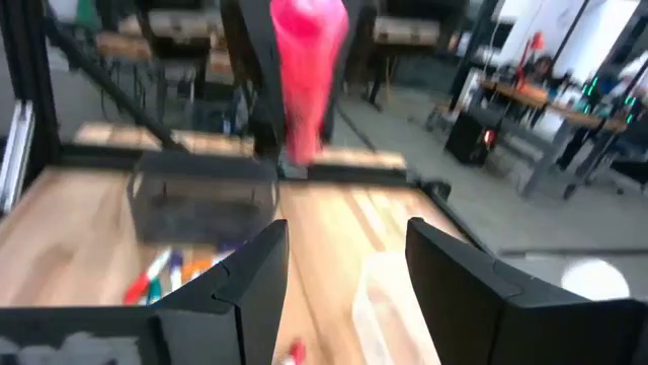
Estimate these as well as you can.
Comparing how far pixel (490, 171) and pixel (20, 238) are from the camera, the nearer is pixel (20, 238).
From the lens, pixel (368, 114) is about 14.8 feet away.
The straight-line distance between pixel (603, 131) and pixel (368, 114) is 8.3 feet.
